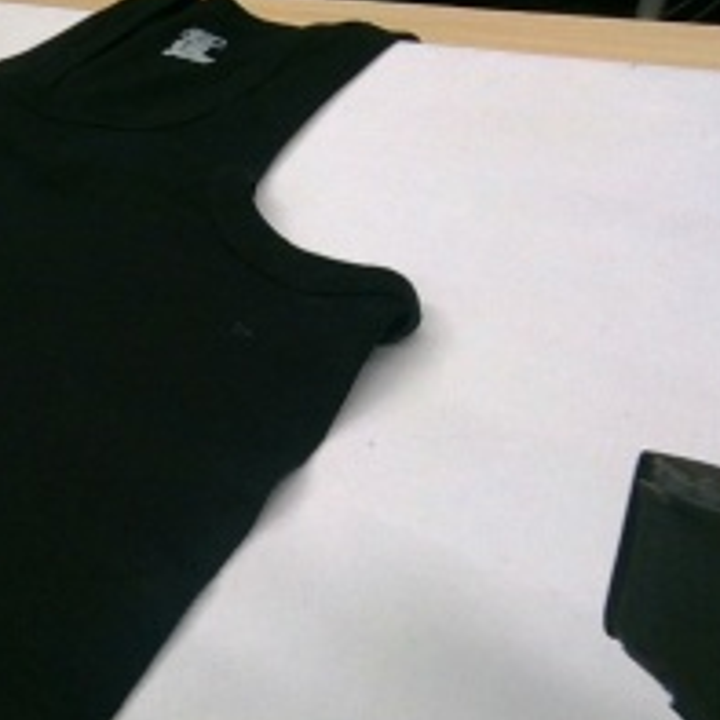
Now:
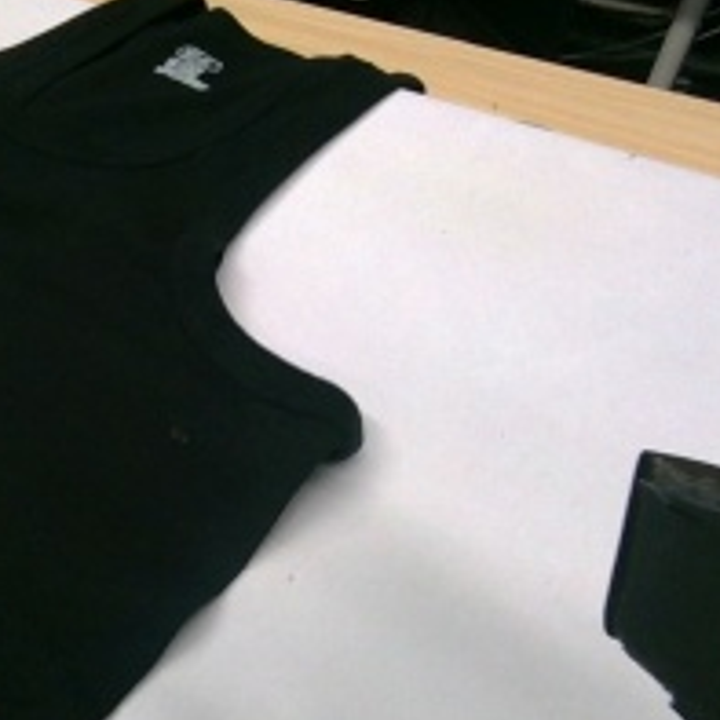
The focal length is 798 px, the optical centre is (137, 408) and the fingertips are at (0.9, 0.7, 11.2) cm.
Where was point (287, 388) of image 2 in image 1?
[339, 280]
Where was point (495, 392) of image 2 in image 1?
[542, 265]
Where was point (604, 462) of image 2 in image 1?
[659, 312]
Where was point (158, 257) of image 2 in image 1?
[195, 194]
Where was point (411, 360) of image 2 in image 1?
[455, 249]
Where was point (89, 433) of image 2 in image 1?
[151, 343]
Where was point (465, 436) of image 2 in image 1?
[522, 303]
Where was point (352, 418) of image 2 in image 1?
[409, 293]
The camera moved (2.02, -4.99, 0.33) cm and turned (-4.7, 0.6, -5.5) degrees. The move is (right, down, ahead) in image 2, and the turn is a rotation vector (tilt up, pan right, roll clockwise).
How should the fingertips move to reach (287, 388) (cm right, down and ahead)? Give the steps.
Same point in image 1: (339, 280)
Lens distortion: small
Corrected for the turn = (339, 280) rotated by (4.7, -0.6, 5.5) degrees = (348, 232)
Parallax in y = 232 - 388 = -156 px
Pixels from centre = 232 - 408 = -176 px
Depth = (focal length * move down - pixels from centre * move ahead) / parallax = (798 * (-4.99) - (-176) * 0.33) / (-156) = (-3982.02 - (-58.08)) / (-156) = -3923.94 / (-156) = 25.2 cm
Right of the camera = (x - centre x) * depth / focal length = (287 - 137) * 25.2 / 798 = 4.7 cm
Down from the camera = (y - centre y) * depth / focal length = (388 - 408) * 25.2 / 798 = -0.6 cm
Offset = (right, down, depth) - fingertips = (4.7, -0.6, 25.2) - (0.9, 0.7, 11.2) = (3.8, -1.3, 14.0) cm
Would closing now pinch that exact spot? no
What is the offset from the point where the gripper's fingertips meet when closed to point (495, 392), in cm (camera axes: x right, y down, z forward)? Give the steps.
Same point in image 1: (542, 265)
Lens distortion: small
Corrected for the turn = (542, 265) rotated by (4.7, -0.6, 5.5) degrees = (553, 237)
Parallax in y = 237 - 392 = -155 px
Pixels from centre = 237 - 408 = -171 px
Depth = (focal length * move down - pixels from centre * move ahead) / parallax = (798 * (-4.99) - (-171) * 0.33) / (-155) = (-3982.02 - (-56.43)) / (-155) = -3925.59 / (-155) = 25.3 cm
Right of the camera = (x - centre x) * depth / focal length = (495 - 137) * 25.3 / 798 = 11.4 cm
Down from the camera = (y - centre y) * depth / focal length = (392 - 408) * 25.3 / 798 = -0.5 cm
Offset = (right, down, depth) - fingertips = (11.4, -0.5, 25.3) - (0.9, 0.7, 11.2) = (10.5, -1.2, 14.1) cm
Would closing now pinch that exact spot? no
